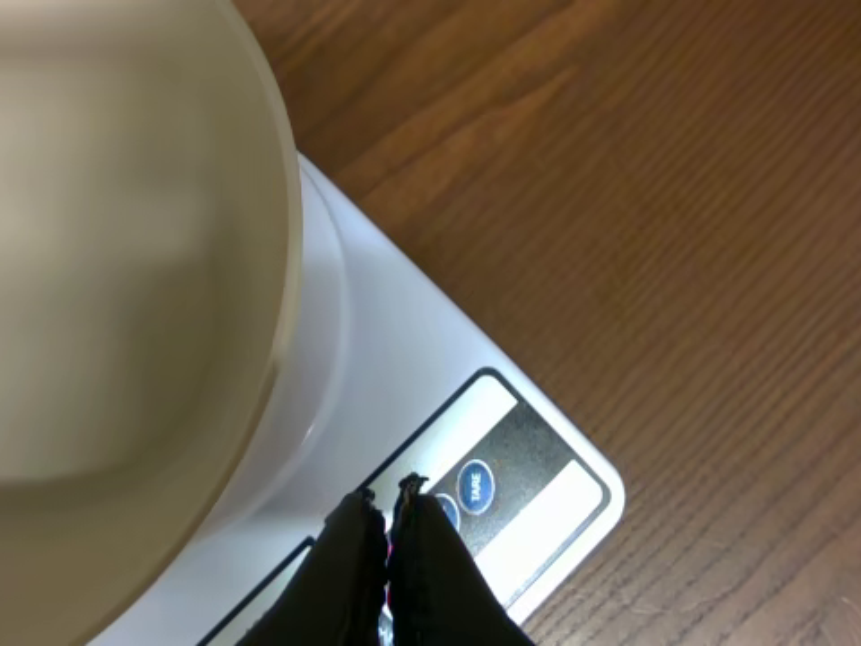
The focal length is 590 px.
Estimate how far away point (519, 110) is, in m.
0.215
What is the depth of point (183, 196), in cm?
16.8
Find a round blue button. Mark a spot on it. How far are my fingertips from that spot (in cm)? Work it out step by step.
Where the fingertips would meet: at (386, 530), depth ≈ 9.5 cm
Round blue button: at (478, 478), depth ≈ 17.3 cm
Forward = object depth − fingertip depth = 17.3 − 9.5 = 7.8 cm
Right of the fingertips ≈ 2.6 cm
Down from the fingertips ≈ 1.2 cm
Distance = √(forward² + right² + down²) = √(7.8² + 2.6² + 1.2²) = 8.3 cm
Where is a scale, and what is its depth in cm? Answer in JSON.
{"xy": [400, 395], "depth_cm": 17.6}
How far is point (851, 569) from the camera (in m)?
0.180
